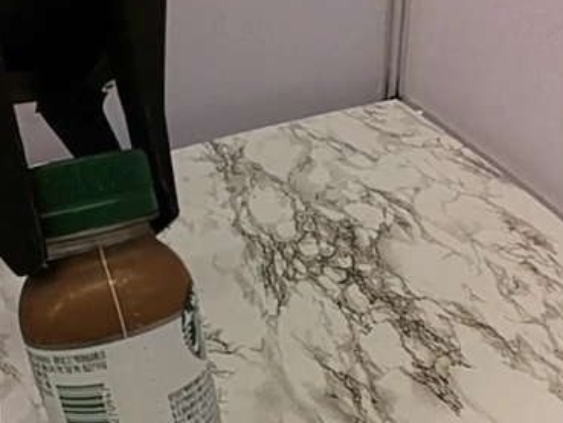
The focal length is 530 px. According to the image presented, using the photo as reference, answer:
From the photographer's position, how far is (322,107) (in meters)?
0.94

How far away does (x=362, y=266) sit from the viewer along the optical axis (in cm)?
57.5

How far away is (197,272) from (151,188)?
44.0cm

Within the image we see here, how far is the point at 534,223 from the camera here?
0.64 meters

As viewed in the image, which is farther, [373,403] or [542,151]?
[542,151]

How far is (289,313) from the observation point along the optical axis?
51.9cm

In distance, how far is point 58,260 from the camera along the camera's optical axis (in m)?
0.12

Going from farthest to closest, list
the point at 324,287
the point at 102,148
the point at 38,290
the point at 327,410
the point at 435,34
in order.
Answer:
the point at 435,34
the point at 324,287
the point at 327,410
the point at 102,148
the point at 38,290

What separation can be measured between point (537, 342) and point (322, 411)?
236 mm

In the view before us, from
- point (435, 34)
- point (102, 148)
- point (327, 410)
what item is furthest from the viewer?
point (435, 34)

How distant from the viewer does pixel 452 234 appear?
621mm

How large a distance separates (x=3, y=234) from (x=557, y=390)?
486mm

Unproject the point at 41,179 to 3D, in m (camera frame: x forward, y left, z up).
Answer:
(0.119, 0.058, 0.008)

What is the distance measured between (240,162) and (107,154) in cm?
62.8

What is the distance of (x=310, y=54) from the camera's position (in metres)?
0.87

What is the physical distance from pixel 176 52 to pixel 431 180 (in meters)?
0.41

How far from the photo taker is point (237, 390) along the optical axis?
17.52 inches

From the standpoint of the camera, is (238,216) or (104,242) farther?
(238,216)

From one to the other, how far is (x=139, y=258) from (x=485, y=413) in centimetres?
40.0

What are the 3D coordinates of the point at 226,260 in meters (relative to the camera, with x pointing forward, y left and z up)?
(0.584, 0.061, -0.054)

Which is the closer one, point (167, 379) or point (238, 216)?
point (167, 379)

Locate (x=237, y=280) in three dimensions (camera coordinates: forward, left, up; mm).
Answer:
(558, 47, -73)

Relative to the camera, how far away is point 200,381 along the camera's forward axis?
0.444 ft
